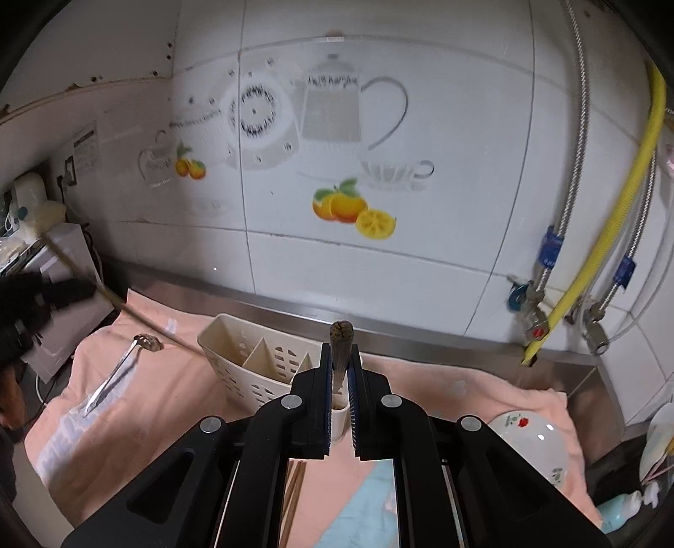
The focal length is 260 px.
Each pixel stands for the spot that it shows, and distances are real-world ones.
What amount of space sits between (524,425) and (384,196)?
0.412 meters

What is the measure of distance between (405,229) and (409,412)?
24.0 cm

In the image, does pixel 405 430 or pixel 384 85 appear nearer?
pixel 405 430

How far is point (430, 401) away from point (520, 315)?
19.3cm

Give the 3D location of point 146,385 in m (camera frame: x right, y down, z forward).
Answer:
(-0.340, 0.176, 0.348)

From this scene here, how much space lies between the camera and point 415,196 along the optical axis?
25.8cm

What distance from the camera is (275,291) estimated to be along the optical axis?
0.389 meters

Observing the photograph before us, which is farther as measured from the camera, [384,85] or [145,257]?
[145,257]

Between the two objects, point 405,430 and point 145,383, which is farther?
point 145,383

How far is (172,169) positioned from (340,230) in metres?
0.279

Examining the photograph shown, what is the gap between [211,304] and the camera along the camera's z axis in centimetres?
40.8

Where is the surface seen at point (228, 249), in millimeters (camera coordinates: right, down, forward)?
(-163, -56, 367)

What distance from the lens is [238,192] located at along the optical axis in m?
0.308

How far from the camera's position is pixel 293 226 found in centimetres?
31.7

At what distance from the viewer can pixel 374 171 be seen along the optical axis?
0.254 meters

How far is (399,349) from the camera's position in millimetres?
353

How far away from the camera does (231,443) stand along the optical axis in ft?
0.208
